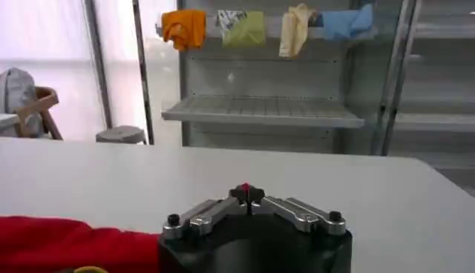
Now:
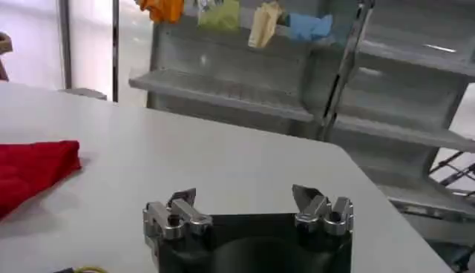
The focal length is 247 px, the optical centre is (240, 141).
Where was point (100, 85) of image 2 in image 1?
[136, 121]
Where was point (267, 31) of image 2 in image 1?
[299, 36]
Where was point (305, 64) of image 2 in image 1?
[344, 64]
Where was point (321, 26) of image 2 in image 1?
[360, 18]
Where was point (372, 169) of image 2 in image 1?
[446, 170]
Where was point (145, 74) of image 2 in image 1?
[176, 105]
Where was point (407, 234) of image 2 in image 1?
out of view
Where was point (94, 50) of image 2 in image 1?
[128, 88]
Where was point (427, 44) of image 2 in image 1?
out of view
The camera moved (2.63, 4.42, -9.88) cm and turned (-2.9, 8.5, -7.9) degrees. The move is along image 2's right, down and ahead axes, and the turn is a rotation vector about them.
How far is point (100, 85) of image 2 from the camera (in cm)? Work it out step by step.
Same point in image 1: (136, 121)
Lens distortion: small
With the camera's turn undone = (136, 121) rotated by (2.9, -8.5, 7.9) degrees = (94, 88)
Shift in x = 94 − 100 = -6 px, too small to triangulate
Depth ≈ 177.1 cm
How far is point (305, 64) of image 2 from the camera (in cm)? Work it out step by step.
Same point in image 1: (344, 64)
Lens distortion: small
With the camera's turn undone = (344, 64) rotated by (2.9, -8.5, 7.9) degrees = (314, 67)
Shift in x = 314 − 305 = 9 px, too small to triangulate
Depth ≈ 144.8 cm
